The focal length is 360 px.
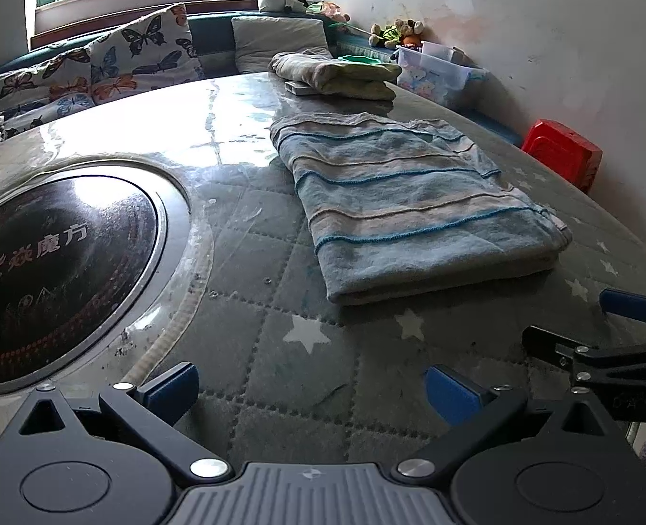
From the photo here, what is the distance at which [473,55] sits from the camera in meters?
1.57

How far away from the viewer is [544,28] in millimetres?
1176

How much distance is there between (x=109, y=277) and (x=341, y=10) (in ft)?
8.97

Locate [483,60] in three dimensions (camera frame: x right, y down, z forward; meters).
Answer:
(0.862, -1.090, 1.540)

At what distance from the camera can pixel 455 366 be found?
0.589 ft

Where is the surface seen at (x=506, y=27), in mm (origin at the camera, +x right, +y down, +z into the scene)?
(939, -1212, 1337)

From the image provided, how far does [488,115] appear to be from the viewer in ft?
5.44

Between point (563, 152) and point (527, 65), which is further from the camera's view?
point (527, 65)

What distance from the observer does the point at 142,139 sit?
347 millimetres

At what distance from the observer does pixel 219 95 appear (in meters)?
0.47

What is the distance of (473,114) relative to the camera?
160.4cm

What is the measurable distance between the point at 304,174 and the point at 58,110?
1.62 m

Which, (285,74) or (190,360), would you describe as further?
(285,74)

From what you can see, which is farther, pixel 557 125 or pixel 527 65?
pixel 527 65

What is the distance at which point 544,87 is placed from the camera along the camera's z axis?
1.33 m

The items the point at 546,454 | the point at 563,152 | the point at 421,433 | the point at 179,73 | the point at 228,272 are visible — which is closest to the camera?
the point at 546,454

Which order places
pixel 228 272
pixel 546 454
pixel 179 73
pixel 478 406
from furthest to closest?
pixel 179 73
pixel 228 272
pixel 478 406
pixel 546 454

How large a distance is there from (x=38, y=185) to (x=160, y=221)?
0.18 metres

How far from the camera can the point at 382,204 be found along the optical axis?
252 mm

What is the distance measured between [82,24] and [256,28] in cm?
110.6

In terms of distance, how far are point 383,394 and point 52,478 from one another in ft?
0.48

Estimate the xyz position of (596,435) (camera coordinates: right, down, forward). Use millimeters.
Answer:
(71, 43, 62)

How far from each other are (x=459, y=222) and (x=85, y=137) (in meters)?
0.43
